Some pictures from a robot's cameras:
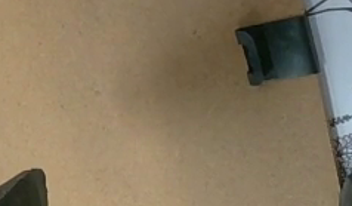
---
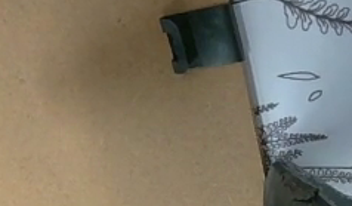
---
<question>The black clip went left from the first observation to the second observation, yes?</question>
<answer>yes</answer>
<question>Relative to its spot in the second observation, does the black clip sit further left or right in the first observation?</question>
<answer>right</answer>
